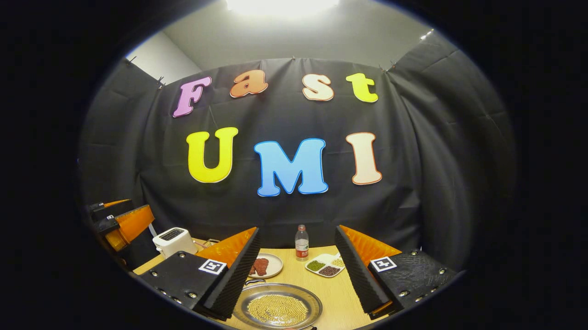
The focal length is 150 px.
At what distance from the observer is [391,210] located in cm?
67.0

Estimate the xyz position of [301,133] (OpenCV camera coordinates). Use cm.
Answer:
(3.4, -18.9, 68.5)

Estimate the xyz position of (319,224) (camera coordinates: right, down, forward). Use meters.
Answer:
(0.125, 0.323, 0.688)

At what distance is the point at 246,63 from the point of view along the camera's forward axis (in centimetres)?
66.7

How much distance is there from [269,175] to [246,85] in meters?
0.59

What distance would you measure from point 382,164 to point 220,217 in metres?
0.91

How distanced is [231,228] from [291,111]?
76.4 cm

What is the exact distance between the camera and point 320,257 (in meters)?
0.56

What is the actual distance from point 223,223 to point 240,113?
660mm

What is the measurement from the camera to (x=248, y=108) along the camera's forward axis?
2.200 feet

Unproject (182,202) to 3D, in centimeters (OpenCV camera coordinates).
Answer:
(-63.0, 22.0, 63.2)

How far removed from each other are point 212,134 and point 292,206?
0.58m

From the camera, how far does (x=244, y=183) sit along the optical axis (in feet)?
2.22

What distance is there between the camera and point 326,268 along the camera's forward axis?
465mm

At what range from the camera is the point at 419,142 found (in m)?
0.64

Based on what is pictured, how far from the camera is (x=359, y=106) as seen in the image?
69.7 centimetres

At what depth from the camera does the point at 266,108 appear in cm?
67.8

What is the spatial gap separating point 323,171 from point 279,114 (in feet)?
1.26
